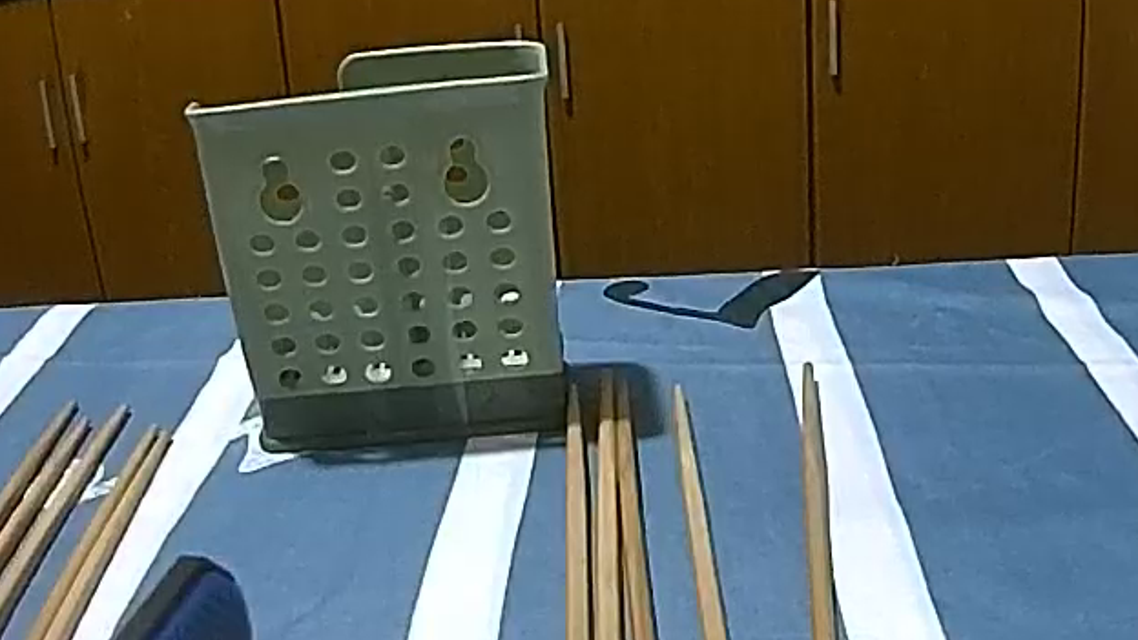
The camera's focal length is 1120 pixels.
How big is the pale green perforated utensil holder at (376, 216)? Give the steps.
Real span ≈ 15.9 cm
Edges: (364, 51), (399, 440)
Span in the image = √((399 - 364)² + (440 - 51)²) = 391 px
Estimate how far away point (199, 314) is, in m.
0.554
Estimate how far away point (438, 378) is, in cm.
43.2
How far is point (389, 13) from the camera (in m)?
1.530
